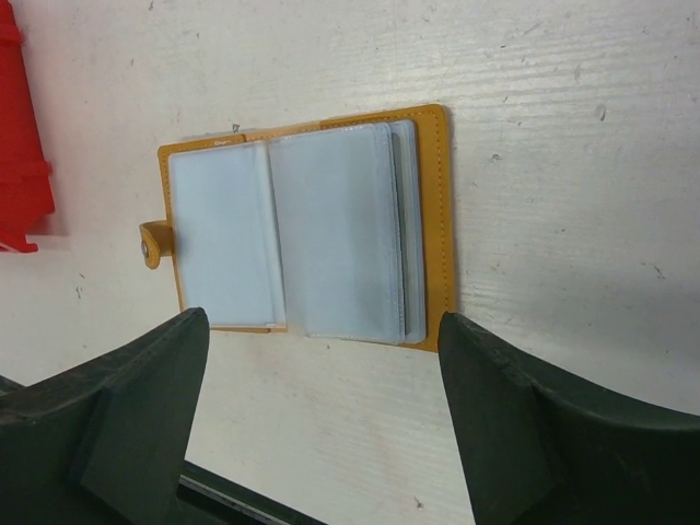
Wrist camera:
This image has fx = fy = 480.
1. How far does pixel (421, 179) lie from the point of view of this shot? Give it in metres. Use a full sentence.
The range from the camera to pixel (421, 179) is 0.197 metres.
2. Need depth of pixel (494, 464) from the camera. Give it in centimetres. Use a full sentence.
Measured from the camera, pixel (494, 464) is 10.1 centimetres away.
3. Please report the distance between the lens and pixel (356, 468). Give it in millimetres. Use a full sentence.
In this image, the depth of pixel (356, 468) is roughly 255 millimetres.
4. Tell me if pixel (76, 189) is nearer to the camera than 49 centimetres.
Yep.
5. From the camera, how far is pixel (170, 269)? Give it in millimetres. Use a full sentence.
In this image, the depth of pixel (170, 269) is roughly 292 millimetres.
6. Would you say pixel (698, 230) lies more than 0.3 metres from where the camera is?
Nope.
